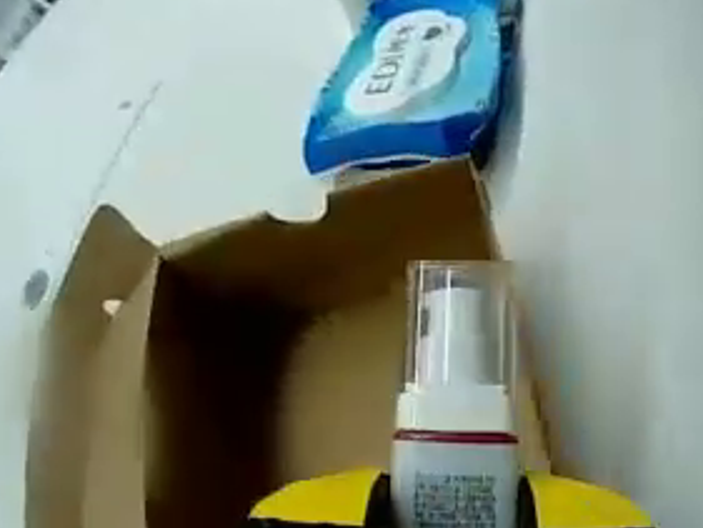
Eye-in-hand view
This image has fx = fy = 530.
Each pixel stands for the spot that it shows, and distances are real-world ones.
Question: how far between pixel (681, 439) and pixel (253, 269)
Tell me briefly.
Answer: 21.6 cm or so.

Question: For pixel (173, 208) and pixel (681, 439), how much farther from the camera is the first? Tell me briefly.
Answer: 19.8 cm behind.

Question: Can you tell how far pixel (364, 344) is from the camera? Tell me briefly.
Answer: Maybe 27.7 cm.

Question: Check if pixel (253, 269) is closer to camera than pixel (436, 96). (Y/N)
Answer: Y

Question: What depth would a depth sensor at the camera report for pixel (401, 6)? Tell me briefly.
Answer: 36.3 cm from the camera.

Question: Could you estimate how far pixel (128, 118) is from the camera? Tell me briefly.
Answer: 49.5 cm from the camera.

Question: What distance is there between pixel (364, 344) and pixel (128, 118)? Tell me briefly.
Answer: 37.2 cm

